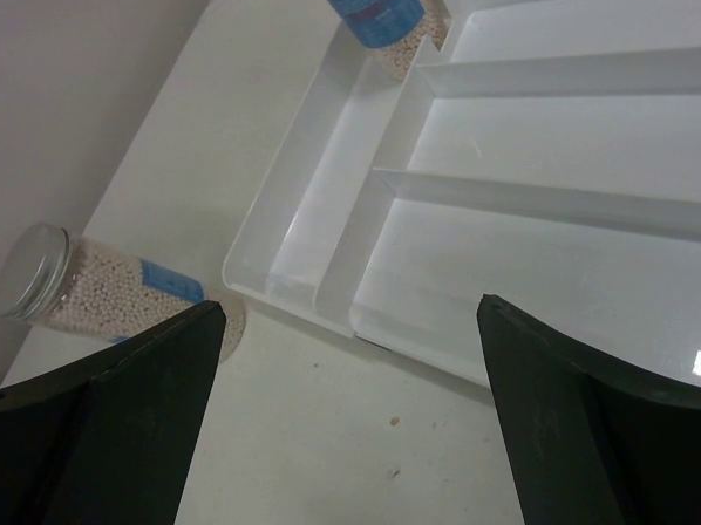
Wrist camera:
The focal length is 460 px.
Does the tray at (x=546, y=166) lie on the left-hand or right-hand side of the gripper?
right
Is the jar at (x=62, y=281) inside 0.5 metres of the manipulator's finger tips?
yes
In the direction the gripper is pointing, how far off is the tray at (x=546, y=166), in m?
0.126 metres
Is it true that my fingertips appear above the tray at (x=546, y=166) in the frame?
no
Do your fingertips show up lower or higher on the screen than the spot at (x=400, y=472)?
higher
